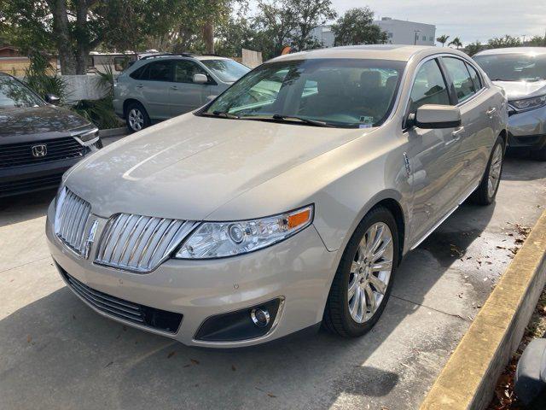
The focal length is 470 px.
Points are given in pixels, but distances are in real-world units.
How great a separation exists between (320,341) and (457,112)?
1.74 m

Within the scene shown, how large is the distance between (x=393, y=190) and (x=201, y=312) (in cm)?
134

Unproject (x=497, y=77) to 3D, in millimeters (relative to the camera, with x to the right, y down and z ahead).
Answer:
(3722, -2112, 7840)

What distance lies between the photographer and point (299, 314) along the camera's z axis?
7.65 feet

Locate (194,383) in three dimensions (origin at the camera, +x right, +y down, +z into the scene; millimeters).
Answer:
(-410, 935, 2488)

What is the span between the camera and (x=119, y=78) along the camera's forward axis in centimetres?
1007

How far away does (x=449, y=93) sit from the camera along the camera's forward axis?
12.9 feet

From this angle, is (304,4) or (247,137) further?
(304,4)

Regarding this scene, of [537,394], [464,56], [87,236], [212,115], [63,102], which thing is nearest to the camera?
[537,394]

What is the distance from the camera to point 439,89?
12.5 feet

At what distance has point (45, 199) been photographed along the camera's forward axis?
18.8 feet

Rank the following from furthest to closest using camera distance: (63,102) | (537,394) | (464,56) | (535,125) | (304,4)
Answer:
(304,4) → (63,102) → (535,125) → (464,56) → (537,394)

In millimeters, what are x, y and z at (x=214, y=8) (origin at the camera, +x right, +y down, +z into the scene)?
(-1896, -6354, 15367)

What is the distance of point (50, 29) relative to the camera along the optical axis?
13.6 metres

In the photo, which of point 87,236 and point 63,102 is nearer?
point 87,236

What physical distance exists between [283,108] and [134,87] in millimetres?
7136

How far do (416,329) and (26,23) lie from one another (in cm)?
1397

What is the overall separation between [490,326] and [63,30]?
44.2 ft

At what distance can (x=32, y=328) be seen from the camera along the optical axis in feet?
9.81

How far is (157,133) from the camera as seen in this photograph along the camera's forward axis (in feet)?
11.3

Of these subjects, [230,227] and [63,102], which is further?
[63,102]

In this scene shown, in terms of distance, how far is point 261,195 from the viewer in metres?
2.30

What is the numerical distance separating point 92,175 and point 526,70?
7494 mm
